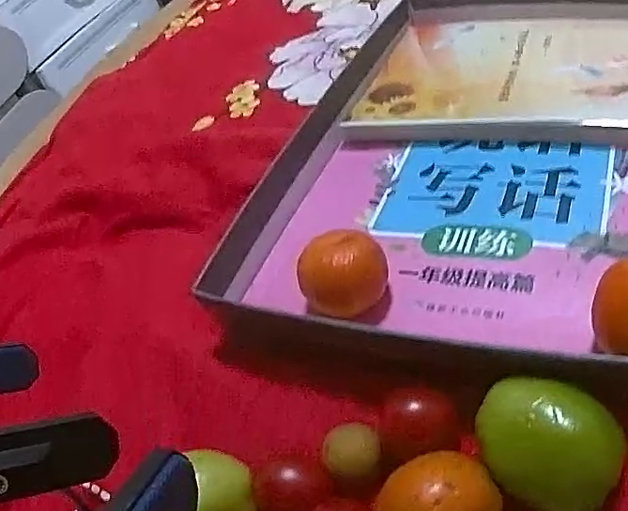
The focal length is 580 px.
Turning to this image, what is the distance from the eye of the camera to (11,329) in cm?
34.7

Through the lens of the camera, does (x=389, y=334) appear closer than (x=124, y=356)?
Yes

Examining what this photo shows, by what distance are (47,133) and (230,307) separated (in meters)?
0.50

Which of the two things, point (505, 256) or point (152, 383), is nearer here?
point (505, 256)

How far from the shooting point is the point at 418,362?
210mm

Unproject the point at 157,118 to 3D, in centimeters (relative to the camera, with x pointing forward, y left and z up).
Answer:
(46.3, 13.4, 11.3)

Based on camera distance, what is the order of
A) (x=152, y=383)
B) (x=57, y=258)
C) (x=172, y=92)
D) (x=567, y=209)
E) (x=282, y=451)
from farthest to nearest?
(x=172, y=92)
(x=57, y=258)
(x=152, y=383)
(x=567, y=209)
(x=282, y=451)

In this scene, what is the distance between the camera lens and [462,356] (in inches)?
7.53

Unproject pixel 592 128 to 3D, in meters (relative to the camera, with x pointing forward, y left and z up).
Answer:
(0.269, -0.142, 0.068)

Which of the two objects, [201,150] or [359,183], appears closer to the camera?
[359,183]

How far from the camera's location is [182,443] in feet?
0.80

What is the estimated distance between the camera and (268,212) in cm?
30.1

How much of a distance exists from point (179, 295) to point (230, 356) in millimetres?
63

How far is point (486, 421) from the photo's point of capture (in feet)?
0.58

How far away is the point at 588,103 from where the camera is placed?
280mm

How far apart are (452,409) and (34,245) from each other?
34.4 centimetres

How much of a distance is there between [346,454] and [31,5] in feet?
4.82

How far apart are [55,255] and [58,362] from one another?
10.9cm

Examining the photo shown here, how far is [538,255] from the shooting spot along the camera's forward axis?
9.32 inches

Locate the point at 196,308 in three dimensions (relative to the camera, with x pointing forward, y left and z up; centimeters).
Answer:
(29.9, 6.2, -2.7)

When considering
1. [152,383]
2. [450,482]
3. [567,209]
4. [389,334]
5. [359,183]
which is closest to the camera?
[450,482]

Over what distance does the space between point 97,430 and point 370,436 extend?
0.333ft

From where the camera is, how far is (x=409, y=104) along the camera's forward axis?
0.34 metres
